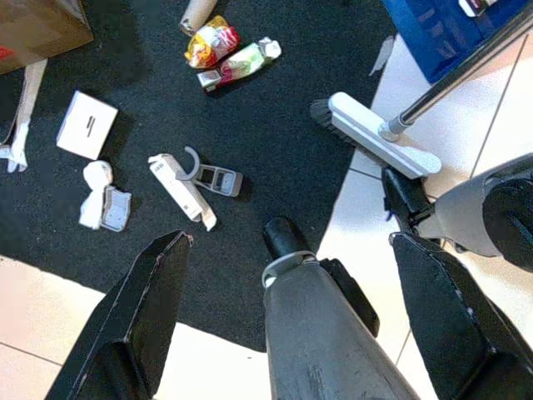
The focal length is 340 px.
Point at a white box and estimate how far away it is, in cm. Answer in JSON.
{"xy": [87, 125], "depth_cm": 59.0}
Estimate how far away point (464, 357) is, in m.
0.07
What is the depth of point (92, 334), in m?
0.07
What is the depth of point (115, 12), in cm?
63.1
